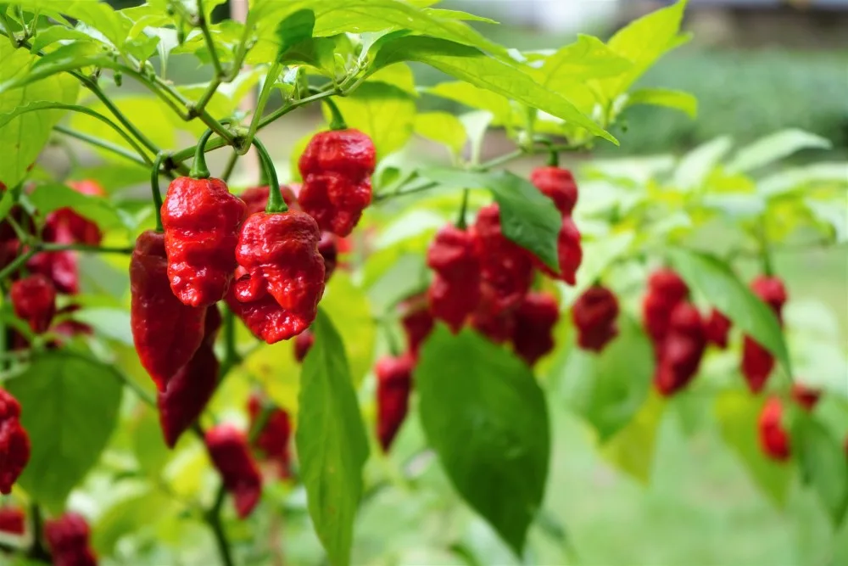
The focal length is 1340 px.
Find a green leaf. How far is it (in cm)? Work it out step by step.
Pixel: (483, 75)
Edge pixels: (388, 40), (617, 142)
Apparent size = √((617 - 388)² + (142 - 40)²) = 251 px
Actual size ≈ 9.0 cm
Distance from the camera = focal length · actual size / apparent size = 1340 · 9.0 / 251 = 48.0 cm
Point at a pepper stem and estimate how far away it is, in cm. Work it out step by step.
Pixel: (157, 189)
Edge pixels: (158, 231), (159, 152)
Apparent size = √((159 - 158)² + (231 - 152)²) = 79 px
Actual size ≈ 3.0 cm
Distance from the camera = focal length · actual size / apparent size = 1340 · 3.0 / 79 = 50.9 cm
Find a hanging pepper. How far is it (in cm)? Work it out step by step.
Pixel: (160, 313)
Edge pixels: (145, 232), (164, 389)
Apparent size = √((164 - 145)² + (389 - 232)²) = 158 px
Actual size ≈ 6.2 cm
Distance from the camera = focal length · actual size / apparent size = 1340 · 6.2 / 158 = 52.6 cm
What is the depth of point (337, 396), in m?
0.568
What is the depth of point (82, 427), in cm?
68.2
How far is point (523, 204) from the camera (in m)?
0.574
